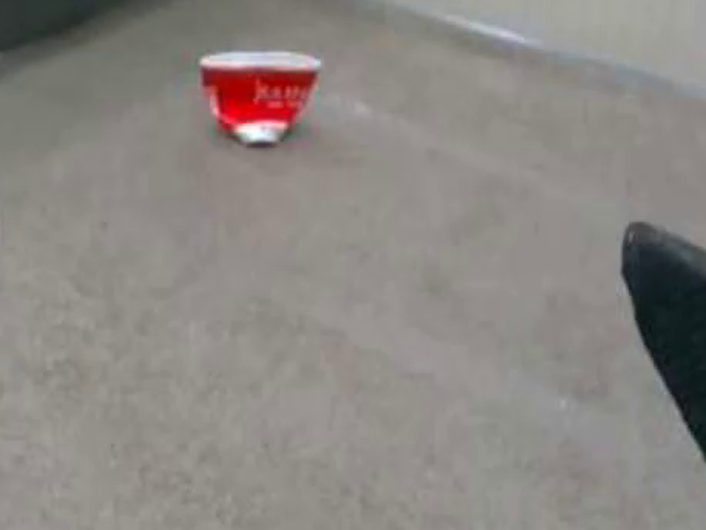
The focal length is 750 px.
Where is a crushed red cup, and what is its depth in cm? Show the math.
Position in the image: (259, 91)
Opposite edges: (207, 97), (307, 100)
Span in the image = sqrt((307 - 207)^2 + (100 - 97)^2) = 100 px
Real span: about 13.1 cm
Distance = focal length * real span / span in the image = 750 * 13.1 / 100 = 98.2 cm
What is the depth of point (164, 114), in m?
1.05
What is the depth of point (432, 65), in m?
1.26
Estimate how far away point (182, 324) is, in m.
0.71
